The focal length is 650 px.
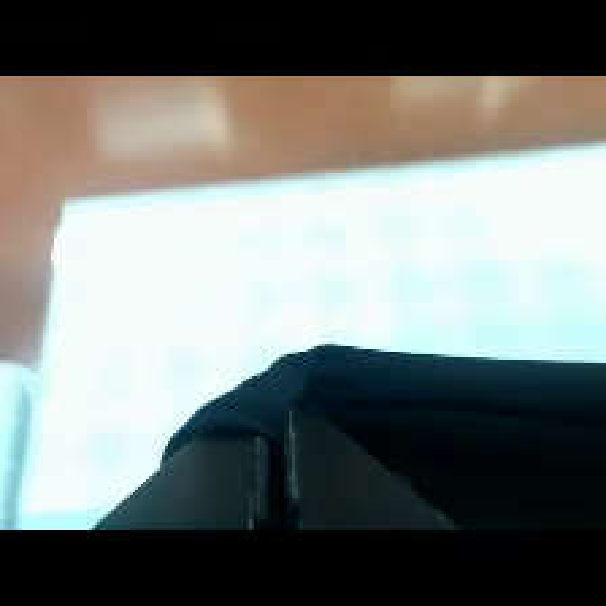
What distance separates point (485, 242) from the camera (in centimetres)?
67.5

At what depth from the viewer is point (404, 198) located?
2.345 ft

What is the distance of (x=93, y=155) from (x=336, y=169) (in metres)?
0.301

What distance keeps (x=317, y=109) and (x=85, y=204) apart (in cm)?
29.9

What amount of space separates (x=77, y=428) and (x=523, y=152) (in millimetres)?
554

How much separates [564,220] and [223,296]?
0.363m

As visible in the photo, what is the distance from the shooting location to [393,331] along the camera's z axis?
63.7cm

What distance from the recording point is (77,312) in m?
0.695

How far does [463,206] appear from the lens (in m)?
0.700

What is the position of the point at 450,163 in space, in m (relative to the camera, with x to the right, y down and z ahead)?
(0.187, -0.167, 0.723)

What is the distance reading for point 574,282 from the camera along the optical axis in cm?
63.7

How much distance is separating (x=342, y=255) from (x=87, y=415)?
306 mm

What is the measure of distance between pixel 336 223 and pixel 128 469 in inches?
13.17

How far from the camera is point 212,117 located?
799mm

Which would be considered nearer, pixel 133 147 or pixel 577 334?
pixel 577 334

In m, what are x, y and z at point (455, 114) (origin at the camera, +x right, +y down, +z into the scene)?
(0.200, -0.230, 0.751)

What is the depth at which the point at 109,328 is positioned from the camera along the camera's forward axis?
0.680 meters

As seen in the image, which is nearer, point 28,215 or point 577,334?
point 577,334

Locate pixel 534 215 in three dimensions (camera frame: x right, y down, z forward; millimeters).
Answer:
(264, -104, 682)

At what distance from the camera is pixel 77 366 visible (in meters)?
0.665
